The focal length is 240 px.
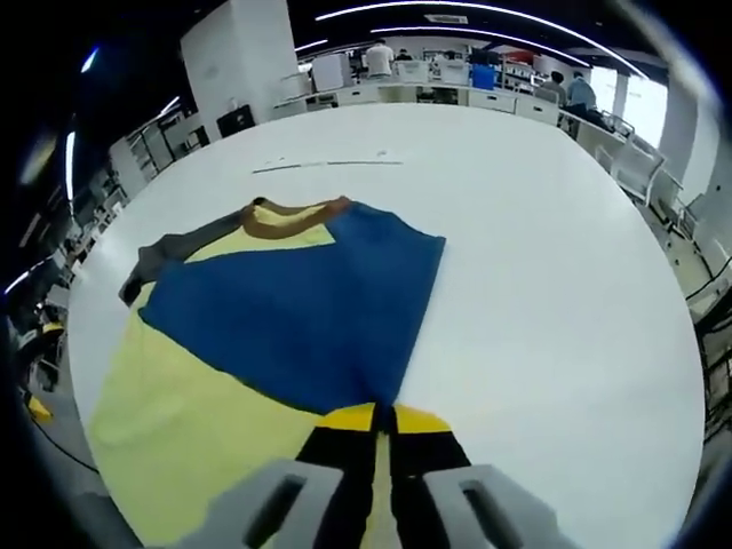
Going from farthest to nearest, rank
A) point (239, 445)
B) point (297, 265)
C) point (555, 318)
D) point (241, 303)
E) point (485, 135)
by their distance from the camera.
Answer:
point (485, 135) > point (297, 265) > point (241, 303) > point (555, 318) > point (239, 445)

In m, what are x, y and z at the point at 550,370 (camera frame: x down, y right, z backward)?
(0.049, 0.111, -0.120)

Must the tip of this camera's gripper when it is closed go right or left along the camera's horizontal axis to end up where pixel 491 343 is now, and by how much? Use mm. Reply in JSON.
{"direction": "right", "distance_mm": 60}

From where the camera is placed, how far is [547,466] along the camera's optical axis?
8.5cm

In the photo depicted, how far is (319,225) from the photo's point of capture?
0.727 ft

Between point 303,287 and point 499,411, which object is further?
point 303,287

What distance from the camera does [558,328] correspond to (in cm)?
13.6

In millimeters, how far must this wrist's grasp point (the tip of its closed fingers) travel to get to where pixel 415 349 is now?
28

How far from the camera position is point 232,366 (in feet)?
0.46

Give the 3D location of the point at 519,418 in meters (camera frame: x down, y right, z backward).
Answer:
(0.071, 0.081, -0.107)

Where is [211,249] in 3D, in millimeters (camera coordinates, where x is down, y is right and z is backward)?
(-51, -196, -230)

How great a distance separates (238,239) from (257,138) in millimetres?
628

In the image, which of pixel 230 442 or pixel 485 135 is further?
pixel 485 135

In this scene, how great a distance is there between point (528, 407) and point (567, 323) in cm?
7.4

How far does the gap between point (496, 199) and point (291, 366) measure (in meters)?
0.26

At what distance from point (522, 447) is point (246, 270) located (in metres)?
0.24

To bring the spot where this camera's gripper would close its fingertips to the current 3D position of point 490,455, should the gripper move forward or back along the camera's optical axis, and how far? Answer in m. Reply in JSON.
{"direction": "back", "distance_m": 0.030}

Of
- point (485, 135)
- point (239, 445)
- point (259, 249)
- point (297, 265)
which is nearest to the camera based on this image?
point (239, 445)

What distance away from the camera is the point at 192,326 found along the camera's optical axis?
159 mm

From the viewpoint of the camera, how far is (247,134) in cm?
73.3

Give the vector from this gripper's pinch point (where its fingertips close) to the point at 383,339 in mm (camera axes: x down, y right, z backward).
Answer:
(-29, -8, -10)

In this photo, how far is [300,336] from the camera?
5.60 inches

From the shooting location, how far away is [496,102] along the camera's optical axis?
4.259ft

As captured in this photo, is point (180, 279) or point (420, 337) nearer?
point (420, 337)

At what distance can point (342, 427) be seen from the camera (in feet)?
0.28

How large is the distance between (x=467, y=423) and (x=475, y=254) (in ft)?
0.43

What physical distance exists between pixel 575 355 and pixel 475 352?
0.08 m
